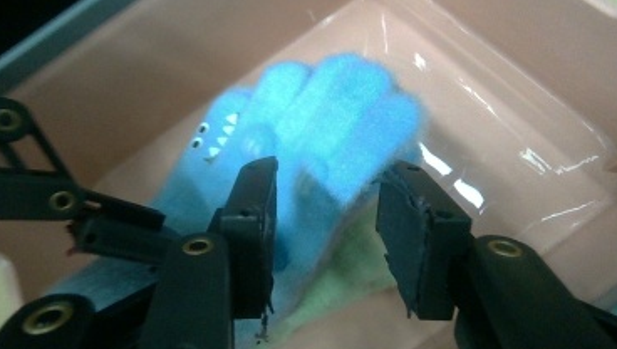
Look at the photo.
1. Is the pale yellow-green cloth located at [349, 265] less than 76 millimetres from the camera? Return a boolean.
false
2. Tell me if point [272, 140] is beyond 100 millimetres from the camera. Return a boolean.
true
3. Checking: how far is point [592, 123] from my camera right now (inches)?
The camera is 6.8 inches from point [592, 123].
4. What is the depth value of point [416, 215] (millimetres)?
It's about 80 millimetres away.
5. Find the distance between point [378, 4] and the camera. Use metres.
Looks like 0.224 metres.
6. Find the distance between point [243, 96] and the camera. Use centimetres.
Maybe 14.8 centimetres.
